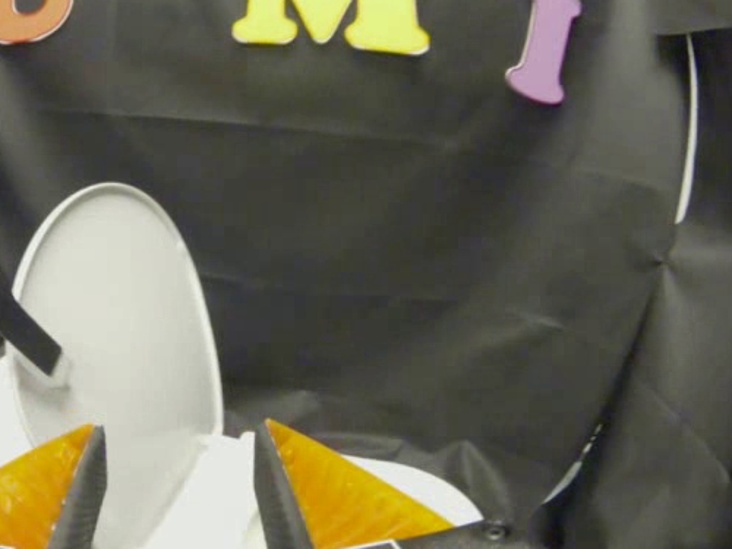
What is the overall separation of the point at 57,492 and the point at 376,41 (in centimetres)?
46.0

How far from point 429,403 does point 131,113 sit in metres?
0.488

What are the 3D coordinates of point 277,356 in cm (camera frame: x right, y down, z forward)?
(-9.3, 10.2, 50.1)

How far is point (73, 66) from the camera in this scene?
37.2 centimetres

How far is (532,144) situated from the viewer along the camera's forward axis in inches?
18.16

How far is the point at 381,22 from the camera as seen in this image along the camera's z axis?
400 mm

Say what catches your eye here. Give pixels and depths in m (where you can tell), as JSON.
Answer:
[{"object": "toilet lid", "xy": [126, 340]}, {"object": "black cloth wall", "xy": [412, 195], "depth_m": 0.465}, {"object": "black handle", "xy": [8, 314]}]

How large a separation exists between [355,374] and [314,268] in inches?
5.64

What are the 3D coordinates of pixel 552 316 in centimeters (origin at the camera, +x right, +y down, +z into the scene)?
(22.9, 5.9, 53.0)

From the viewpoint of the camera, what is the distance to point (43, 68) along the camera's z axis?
365 mm

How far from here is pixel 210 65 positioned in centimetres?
39.5

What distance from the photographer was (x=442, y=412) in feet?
1.767

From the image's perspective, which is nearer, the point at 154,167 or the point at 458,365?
the point at 154,167

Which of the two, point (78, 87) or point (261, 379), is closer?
point (78, 87)

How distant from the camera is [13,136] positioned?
14.98 inches

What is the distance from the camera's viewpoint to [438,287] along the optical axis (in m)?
0.496

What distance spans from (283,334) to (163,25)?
39.0 cm

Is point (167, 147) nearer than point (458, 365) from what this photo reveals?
Yes
